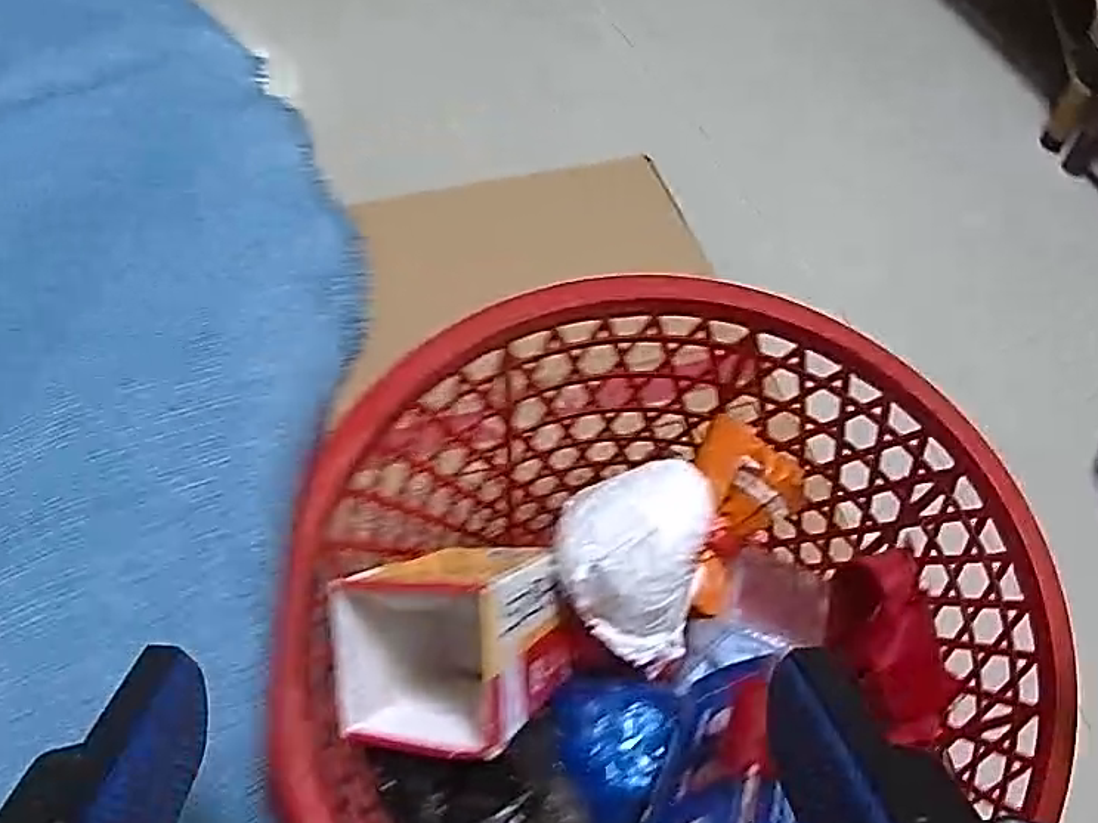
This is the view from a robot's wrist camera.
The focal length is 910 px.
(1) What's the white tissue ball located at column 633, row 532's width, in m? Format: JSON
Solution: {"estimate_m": 0.047}
